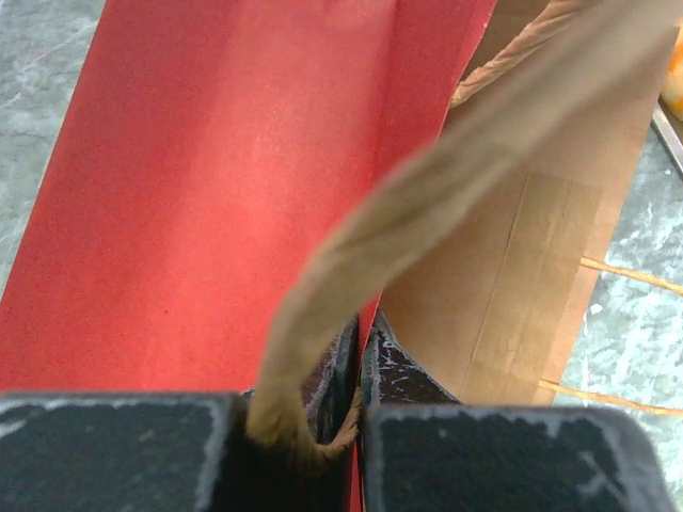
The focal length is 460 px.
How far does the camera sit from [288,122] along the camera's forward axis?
0.275 meters

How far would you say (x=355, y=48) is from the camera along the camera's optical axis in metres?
0.261

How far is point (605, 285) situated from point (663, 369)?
0.080 m

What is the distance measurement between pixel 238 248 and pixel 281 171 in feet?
0.170

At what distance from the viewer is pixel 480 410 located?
0.033 m

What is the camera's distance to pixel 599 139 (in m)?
0.224

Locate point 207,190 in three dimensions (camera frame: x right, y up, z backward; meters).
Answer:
(-0.079, 0.039, -0.282)

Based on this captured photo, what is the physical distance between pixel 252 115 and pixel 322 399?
9.15 inches

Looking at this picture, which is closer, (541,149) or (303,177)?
(541,149)

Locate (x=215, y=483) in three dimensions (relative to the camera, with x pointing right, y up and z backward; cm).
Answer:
(-0.9, -1.6, -3.3)

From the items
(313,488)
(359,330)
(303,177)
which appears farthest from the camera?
(303,177)

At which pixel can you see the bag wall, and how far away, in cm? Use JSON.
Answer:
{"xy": [197, 192], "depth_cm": 28.2}

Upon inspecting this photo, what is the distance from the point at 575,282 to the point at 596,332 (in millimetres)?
126

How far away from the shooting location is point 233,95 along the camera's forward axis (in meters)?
0.279

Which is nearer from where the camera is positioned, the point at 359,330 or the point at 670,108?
the point at 359,330

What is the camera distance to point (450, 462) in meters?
0.031

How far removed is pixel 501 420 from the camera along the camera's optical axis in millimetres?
32

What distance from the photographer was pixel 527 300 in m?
0.247
